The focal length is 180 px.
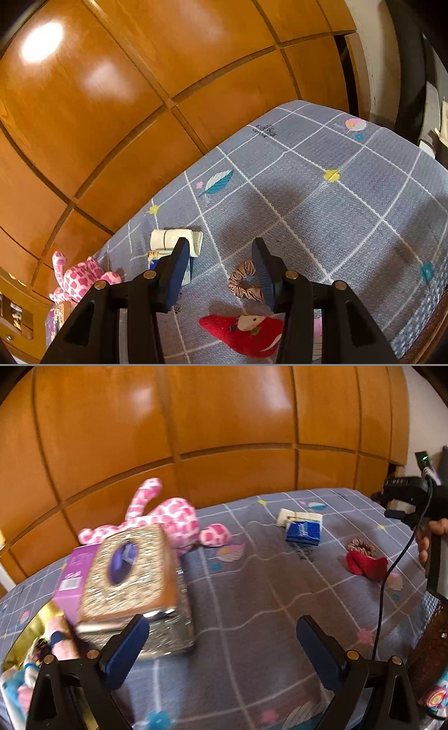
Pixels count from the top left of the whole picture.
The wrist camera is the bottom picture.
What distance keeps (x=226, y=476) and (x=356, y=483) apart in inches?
25.54

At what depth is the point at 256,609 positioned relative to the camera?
0.786 feet

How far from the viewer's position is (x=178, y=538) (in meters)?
0.290

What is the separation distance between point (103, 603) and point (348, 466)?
898mm

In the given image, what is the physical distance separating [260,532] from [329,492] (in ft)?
1.257

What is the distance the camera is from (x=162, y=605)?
0.475ft

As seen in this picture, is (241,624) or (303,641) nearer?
(303,641)

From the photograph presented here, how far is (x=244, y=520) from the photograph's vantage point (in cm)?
43.3

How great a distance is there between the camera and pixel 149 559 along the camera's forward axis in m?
0.186

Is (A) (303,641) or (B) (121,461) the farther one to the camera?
(B) (121,461)

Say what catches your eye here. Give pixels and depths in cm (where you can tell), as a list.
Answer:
- silver tissue box (130,581): 16.1 cm
- blue tissue pack (303,532): 33.5 cm
- purple carton (72,581): 17.8 cm
- gold tray (33,625)
- wooden wall panels (195,416): 37.8 cm
- pink spotted plush toy (171,516): 27.7 cm

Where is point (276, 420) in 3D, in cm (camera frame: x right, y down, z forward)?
(15.8, -39.2, 43.4)

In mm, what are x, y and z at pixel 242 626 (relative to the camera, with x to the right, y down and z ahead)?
(24, 103, 220)

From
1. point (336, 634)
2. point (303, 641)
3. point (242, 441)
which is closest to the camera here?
point (303, 641)

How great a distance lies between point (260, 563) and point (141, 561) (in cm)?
20.3

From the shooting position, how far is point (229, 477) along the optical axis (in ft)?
1.683

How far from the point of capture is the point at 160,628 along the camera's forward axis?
0.147 metres

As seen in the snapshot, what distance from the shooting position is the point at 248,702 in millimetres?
139
